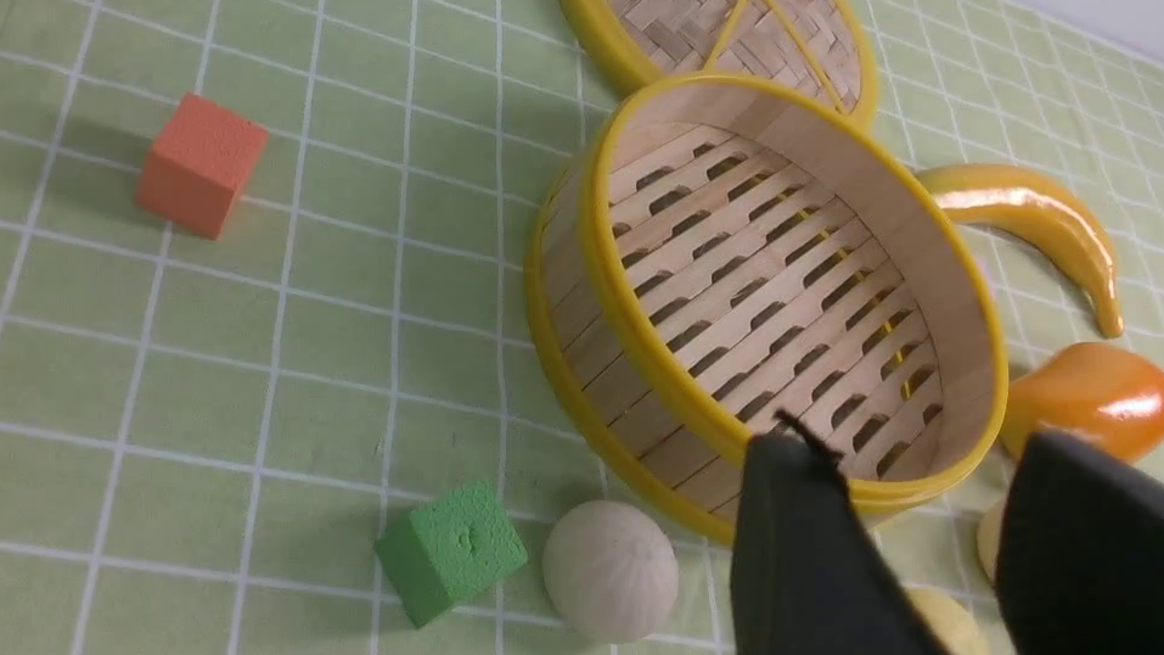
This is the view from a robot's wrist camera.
Please work out how wide the green cube is. Give it in cm. Answer in JSON. Answer: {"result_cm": 4.7}
